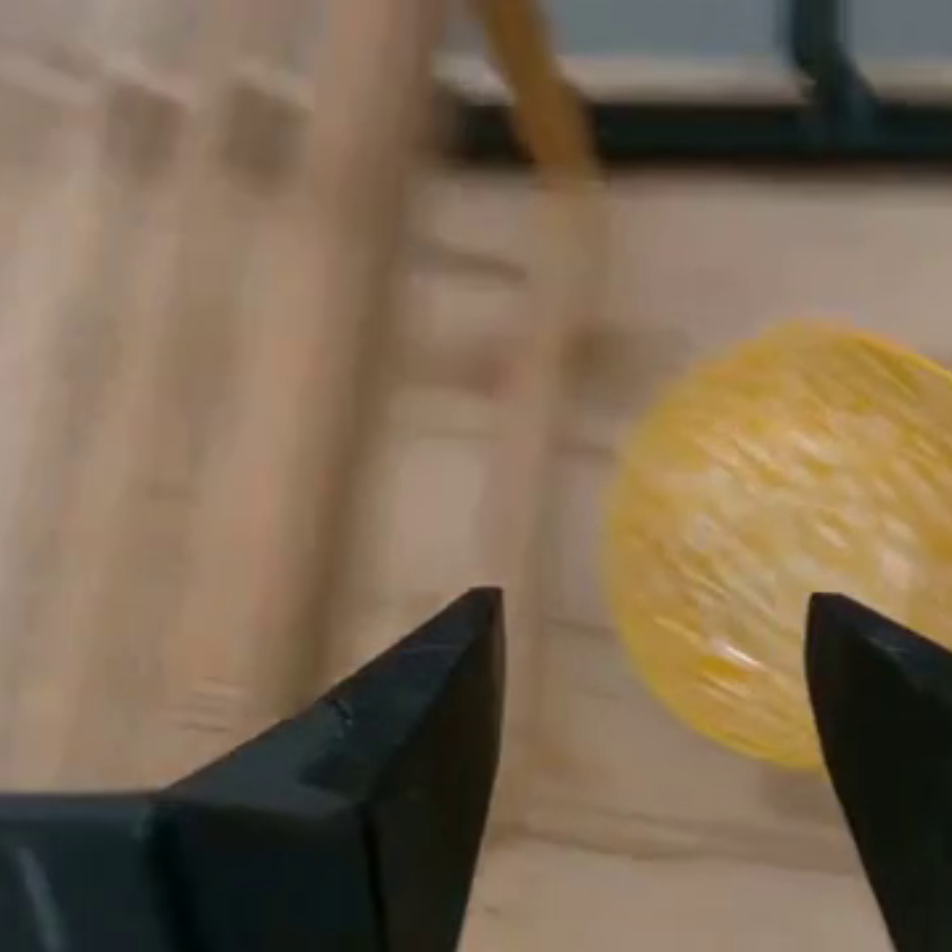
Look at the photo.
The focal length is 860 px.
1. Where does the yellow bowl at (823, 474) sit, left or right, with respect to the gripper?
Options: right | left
right
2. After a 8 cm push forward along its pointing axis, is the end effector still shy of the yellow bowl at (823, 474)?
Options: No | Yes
Yes
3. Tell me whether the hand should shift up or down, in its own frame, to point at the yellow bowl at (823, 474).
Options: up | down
down
